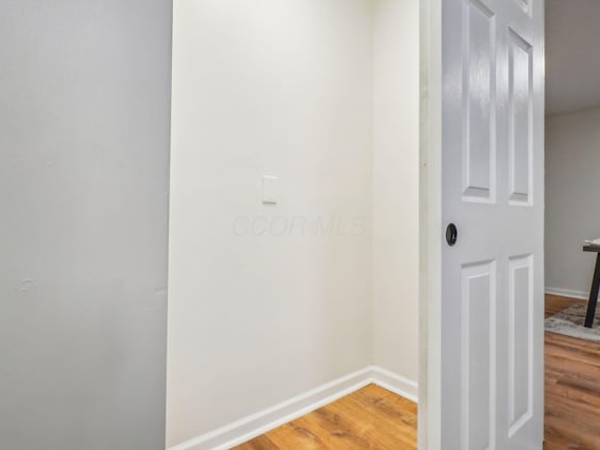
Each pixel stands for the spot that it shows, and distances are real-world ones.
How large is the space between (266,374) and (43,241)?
1.26m

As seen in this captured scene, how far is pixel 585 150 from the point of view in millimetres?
4265

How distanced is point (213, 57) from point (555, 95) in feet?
14.0

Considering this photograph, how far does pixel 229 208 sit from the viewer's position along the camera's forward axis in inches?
52.9

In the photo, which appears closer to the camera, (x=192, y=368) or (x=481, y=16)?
(x=481, y=16)

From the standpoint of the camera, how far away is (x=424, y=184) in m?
0.82

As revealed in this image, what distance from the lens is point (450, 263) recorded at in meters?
0.84

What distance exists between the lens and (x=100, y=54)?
0.44 metres

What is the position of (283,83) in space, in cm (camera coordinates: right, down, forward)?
(-8, -66, 152)

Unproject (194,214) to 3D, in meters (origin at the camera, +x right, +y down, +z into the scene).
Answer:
(-0.41, -0.04, 1.25)

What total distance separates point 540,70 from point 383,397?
5.40 feet

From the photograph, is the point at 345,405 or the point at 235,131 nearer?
the point at 235,131

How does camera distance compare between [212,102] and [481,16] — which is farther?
[212,102]

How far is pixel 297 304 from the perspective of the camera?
1582mm

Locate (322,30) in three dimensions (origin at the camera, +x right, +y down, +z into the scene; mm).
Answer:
(114, -1005, 1671)

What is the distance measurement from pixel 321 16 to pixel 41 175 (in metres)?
1.67

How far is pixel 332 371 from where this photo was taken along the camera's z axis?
1.71 metres

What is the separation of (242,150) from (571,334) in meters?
3.20

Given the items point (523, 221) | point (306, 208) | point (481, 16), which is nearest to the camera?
point (481, 16)

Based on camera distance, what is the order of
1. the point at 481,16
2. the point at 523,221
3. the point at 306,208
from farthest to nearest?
the point at 306,208
the point at 523,221
the point at 481,16

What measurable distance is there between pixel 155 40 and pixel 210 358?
1.15 metres

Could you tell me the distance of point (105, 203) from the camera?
442mm

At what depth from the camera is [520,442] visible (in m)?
1.10
